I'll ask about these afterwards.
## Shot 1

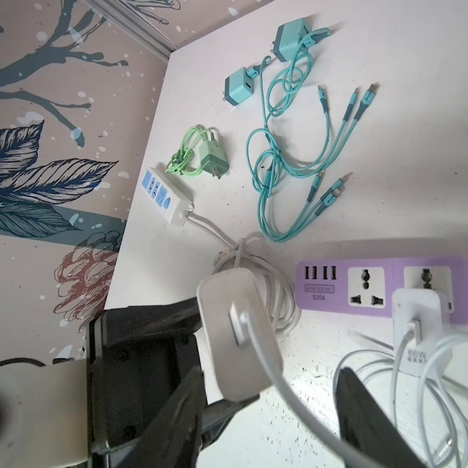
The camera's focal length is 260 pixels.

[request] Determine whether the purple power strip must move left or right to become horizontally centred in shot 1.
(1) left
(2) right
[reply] (1)
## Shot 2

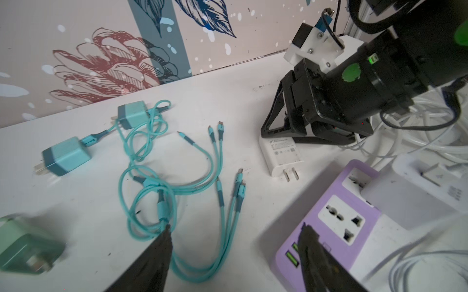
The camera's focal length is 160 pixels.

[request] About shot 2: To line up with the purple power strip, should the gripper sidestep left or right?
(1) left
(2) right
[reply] (2)
